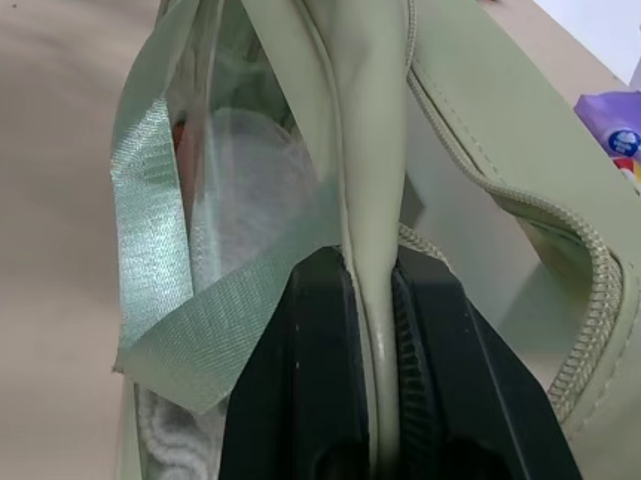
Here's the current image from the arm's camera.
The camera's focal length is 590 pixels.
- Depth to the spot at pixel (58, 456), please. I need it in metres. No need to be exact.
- 0.20 m
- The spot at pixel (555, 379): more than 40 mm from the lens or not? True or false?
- true
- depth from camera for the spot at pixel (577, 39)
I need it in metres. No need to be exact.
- 0.72 m
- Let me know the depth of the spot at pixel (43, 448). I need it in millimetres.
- 196 mm
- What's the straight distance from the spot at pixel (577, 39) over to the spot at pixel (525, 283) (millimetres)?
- 721 mm
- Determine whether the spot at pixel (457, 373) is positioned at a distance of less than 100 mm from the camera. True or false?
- true
